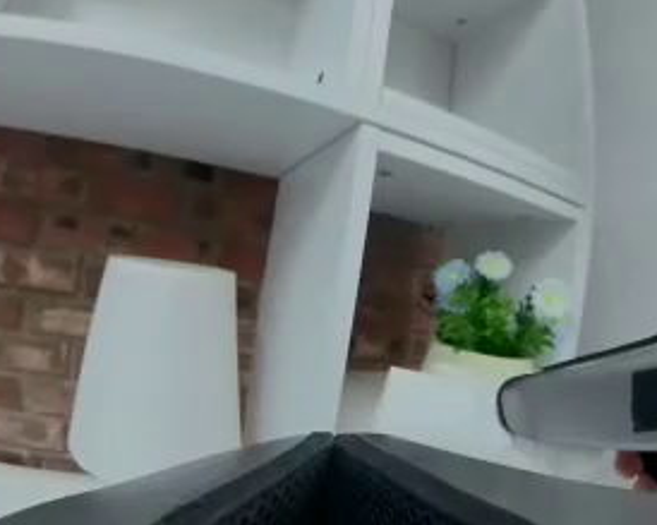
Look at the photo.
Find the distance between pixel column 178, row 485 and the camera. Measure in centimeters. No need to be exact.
I'd say 8 centimeters.

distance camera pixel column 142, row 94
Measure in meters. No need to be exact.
Close to 0.24 meters.

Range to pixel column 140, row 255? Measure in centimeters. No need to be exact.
I'd estimate 46 centimeters.

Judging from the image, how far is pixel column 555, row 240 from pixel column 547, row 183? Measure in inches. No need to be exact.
Straight line: 3 inches.

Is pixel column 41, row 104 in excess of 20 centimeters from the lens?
Yes.

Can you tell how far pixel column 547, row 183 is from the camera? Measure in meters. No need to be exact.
It's roughly 0.32 meters from the lens.

